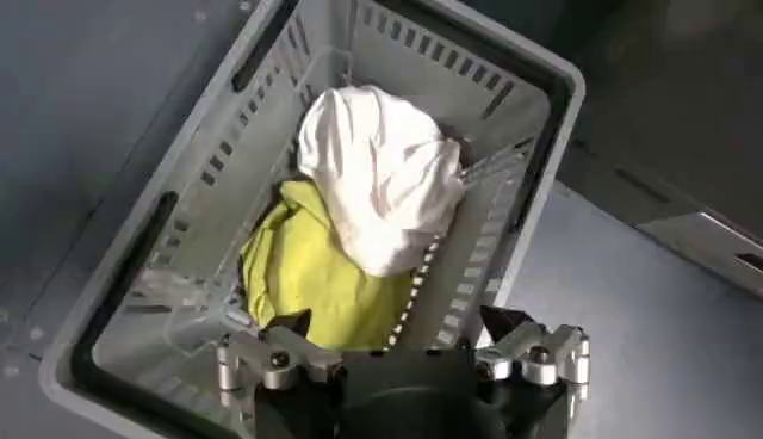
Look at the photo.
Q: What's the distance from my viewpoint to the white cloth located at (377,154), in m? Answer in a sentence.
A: From the lens, the white cloth located at (377,154) is about 0.467 m away.
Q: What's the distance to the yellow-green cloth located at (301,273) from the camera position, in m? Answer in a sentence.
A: The depth of the yellow-green cloth located at (301,273) is 0.470 m.
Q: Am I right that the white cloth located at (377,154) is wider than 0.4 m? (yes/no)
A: No
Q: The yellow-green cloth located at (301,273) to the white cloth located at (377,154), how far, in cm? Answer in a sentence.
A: As the crow flies, the yellow-green cloth located at (301,273) to the white cloth located at (377,154) is 16.8 cm.
